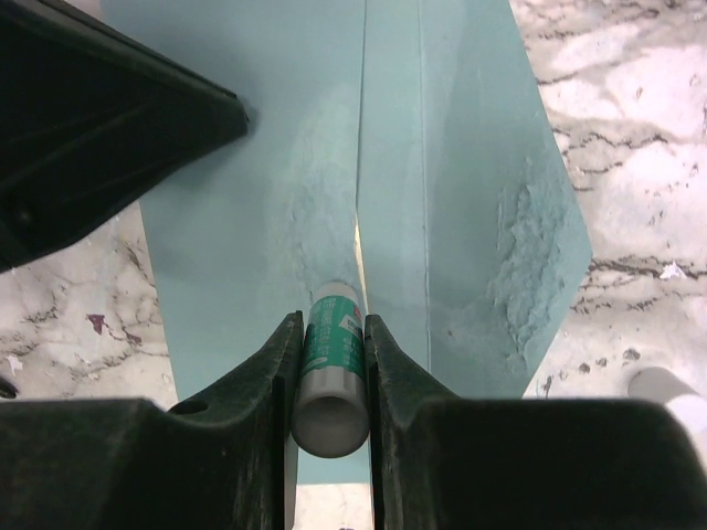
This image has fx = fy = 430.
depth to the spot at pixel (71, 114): 11 cm
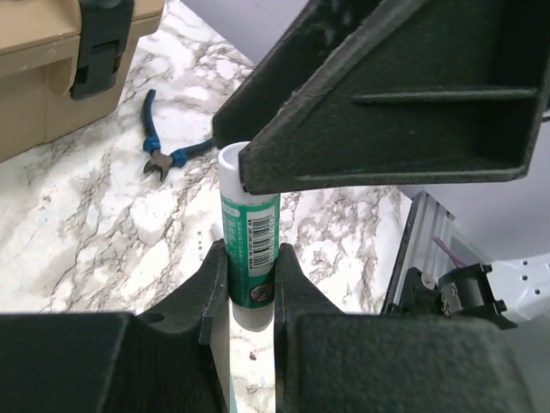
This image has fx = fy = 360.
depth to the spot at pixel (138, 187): 43 cm
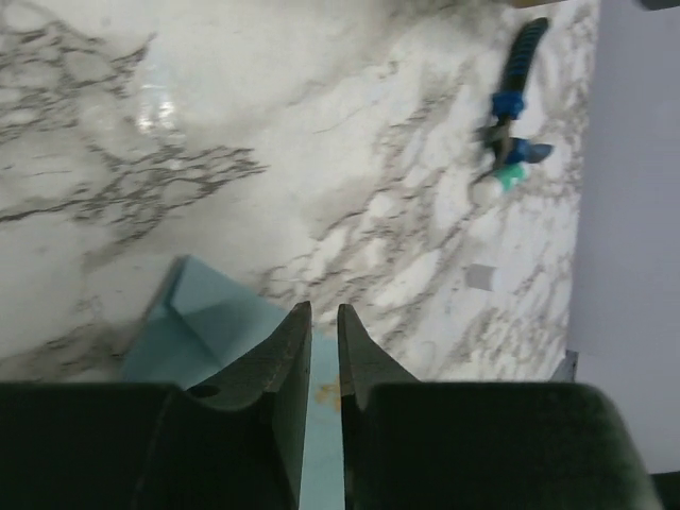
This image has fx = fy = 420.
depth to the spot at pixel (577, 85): 50 cm
